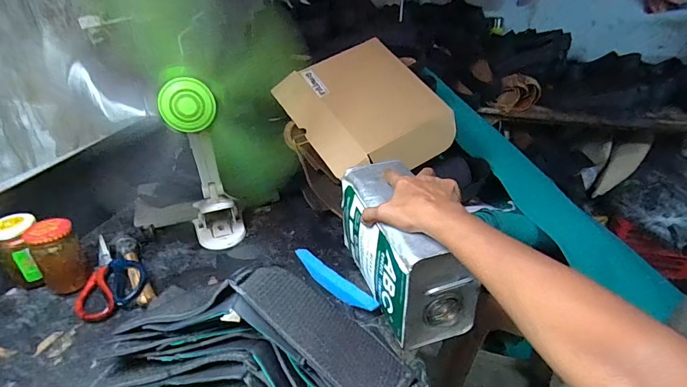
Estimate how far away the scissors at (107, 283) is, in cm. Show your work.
Opposite edges: (103, 237), (74, 312)
True size parallel to the image plane ≈ 12.8 cm
Apparent size = √((103 − 74)² + (312 − 237)²) = 80 px
Focal length ≈ 390 px
Depth = focal length × true size / apparent size = 390 × 12.8 / 80 = 62.4 cm
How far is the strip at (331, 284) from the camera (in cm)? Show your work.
Opposite edges: (294, 251), (376, 310)
True size parallel to the image plane ≈ 15.6 cm
Apparent size = √((376 − 294)² + (310 − 251)²) = 101 px
Depth = focal length × true size / apparent size = 390 × 15.6 / 101 = 60.2 cm
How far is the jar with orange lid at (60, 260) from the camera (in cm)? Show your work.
Opposite edges: (41, 220), (77, 291)
True size parallel to the image plane ≈ 12.3 cm
Apparent size = √((77 − 41)² + (291 − 220)²) = 80 px
Depth = focal length × true size / apparent size = 390 × 12.3 / 80 = 60.0 cm
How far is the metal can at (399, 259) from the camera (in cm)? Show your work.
Opposite edges: (356, 166), (451, 338)
True size parallel to the image plane ≈ 28.3 cm
Apparent size = √((451 − 356)² + (338 − 166)²) = 196 px
Depth = focal length × true size / apparent size = 390 × 28.3 / 196 = 56.3 cm
